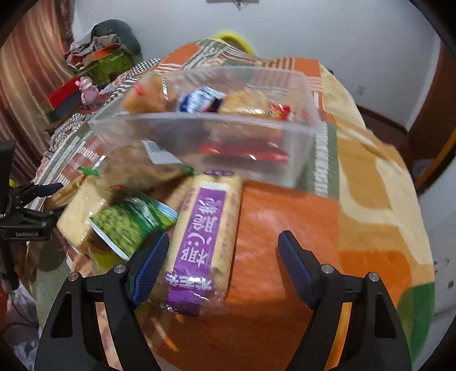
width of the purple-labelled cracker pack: 4 cm
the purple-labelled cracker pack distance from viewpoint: 11 cm
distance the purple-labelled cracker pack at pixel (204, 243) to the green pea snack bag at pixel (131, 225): 6 cm
